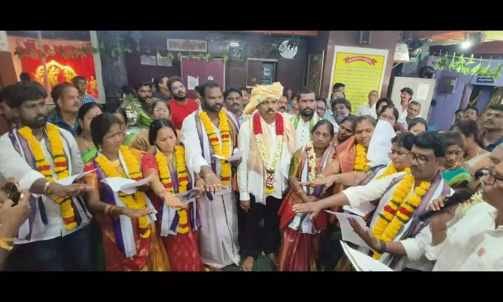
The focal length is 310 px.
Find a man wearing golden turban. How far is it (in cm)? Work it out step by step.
Position in the image: (263, 170)
Edge pixels: (251, 269), (269, 85)
Size in pixels = √((269 − 251)² + (269 − 85)²) = 185 px
Actual size ≈ 155.8 cm
Distance from the camera = focal length × actual size / size in pixels = 310 × 155.8 / 185 = 261.1 cm
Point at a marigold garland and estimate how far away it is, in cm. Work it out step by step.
Position in the image: (57, 167)
Edge pixels: (28, 126), (73, 227)
Size in pixels = √((73 − 28)² + (227 − 126)²) = 111 px
Actual size ≈ 74.5 cm
Distance from the camera = focal length × actual size / size in pixels = 310 × 74.5 / 111 = 208.1 cm
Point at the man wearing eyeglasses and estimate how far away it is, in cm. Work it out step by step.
Position in the image: (397, 206)
Edge pixels: (362, 252), (444, 139)
Size in pixels = √((444 − 362)² + (252 − 139)²) = 140 px
Actual size ≈ 98.0 cm
Distance from the camera = focal length × actual size / size in pixels = 310 × 98.0 / 140 = 217.0 cm
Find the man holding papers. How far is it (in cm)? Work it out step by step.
Position in the image: (214, 174)
Edge pixels: (207, 82), (221, 267)
Size in pixels = √((221 − 207)² + (267 − 82)²) = 186 px
Actual size ≈ 154.8 cm
Distance from the camera = focal length × actual size / size in pixels = 310 × 154.8 / 186 = 258.0 cm
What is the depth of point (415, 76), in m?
2.52
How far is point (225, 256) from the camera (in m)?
2.92
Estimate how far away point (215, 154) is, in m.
2.55
